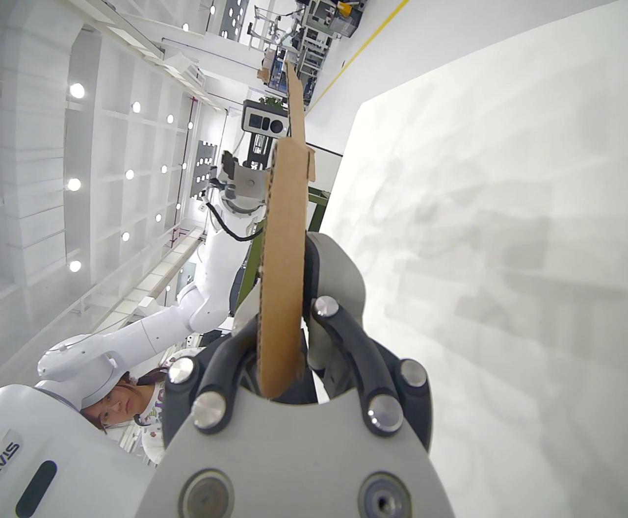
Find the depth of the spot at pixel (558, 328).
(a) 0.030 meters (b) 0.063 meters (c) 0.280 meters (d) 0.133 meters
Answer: d
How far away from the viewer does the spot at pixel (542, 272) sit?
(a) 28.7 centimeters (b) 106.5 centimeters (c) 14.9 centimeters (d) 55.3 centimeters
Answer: c
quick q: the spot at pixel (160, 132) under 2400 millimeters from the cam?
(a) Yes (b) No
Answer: b
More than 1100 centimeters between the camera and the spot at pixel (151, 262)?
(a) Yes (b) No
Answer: b
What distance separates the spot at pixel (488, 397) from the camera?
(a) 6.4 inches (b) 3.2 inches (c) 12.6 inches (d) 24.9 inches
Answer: a
